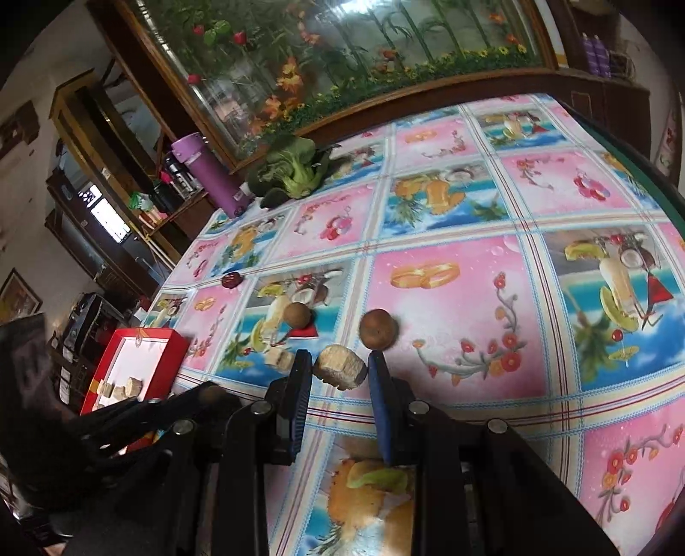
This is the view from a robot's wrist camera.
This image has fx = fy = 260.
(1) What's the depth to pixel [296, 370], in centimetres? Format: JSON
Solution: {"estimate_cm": 10.1}
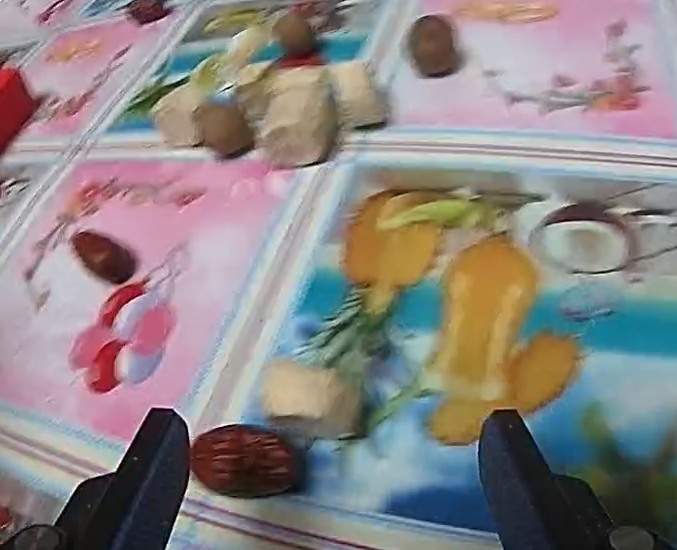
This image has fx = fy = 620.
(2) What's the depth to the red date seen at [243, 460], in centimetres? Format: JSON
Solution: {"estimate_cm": 14.2}
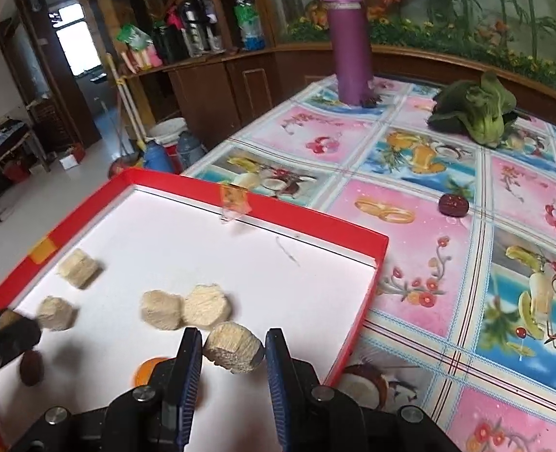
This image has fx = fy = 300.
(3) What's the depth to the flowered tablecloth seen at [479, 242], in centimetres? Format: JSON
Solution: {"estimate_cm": 20.2}
